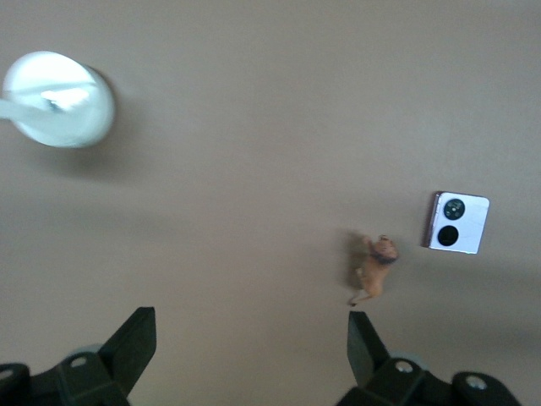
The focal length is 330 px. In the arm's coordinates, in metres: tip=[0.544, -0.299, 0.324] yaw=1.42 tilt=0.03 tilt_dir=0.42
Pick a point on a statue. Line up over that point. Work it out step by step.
Statue: pixel (375, 271)
Going straight down, the gripper lands at: (262, 223)
Offset right in the picture ≈ 0.155 m
Offset up in the picture ≈ -0.060 m
Picture right, in the arm's axes = (cos(yaw), sin(yaw)) = (cos(1.42), sin(1.42)) = (0.150, 0.989)
Picture up, in the arm's axes = (-sin(yaw), cos(yaw)) = (-0.989, 0.150)
Move = offset right * picture right + offset up * picture up = 0.155 * (0.150, 0.989) + (-0.060) * (-0.989, 0.150) = (0.083, 0.144) m
New position = tip + move = (0.544, -0.299) + (0.083, 0.144) = (0.627, -0.155) m
Length of the move = sqrt(0.083^2 + 0.144^2) = 0.166 m
Lined up before the move (within 0.02 m)? 0.166 >= 0.02, so no
